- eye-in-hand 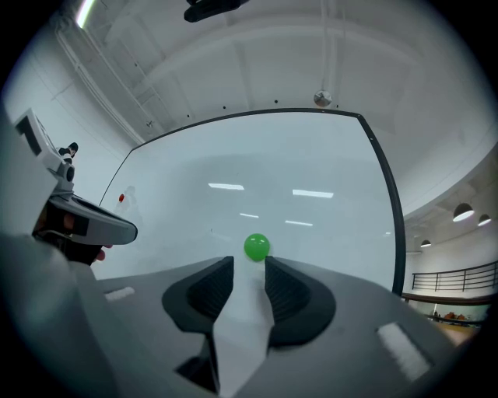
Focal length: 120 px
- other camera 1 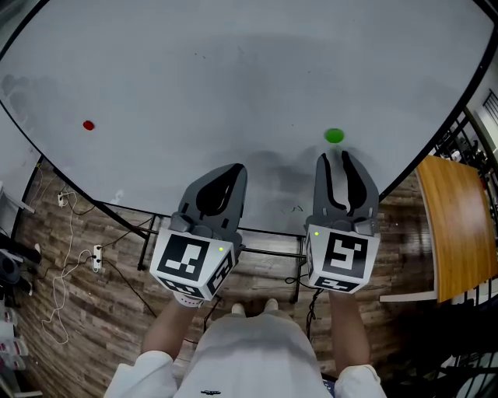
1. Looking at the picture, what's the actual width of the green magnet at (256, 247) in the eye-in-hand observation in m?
0.030
